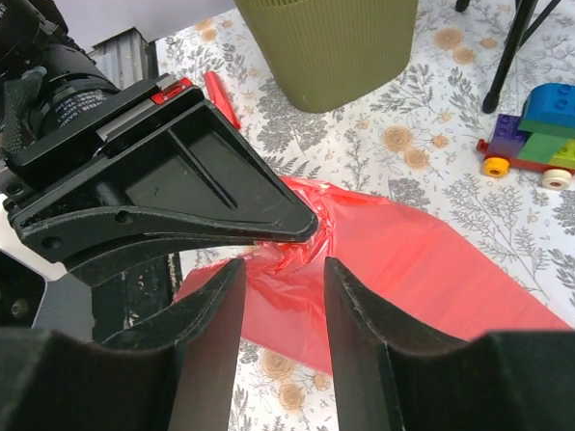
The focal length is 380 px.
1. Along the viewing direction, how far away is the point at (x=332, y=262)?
14.1 centimeters
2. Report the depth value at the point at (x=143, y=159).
17.3 centimeters
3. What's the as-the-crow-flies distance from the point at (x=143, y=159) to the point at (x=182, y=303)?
9.7 centimeters
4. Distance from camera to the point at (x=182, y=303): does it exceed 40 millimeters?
yes
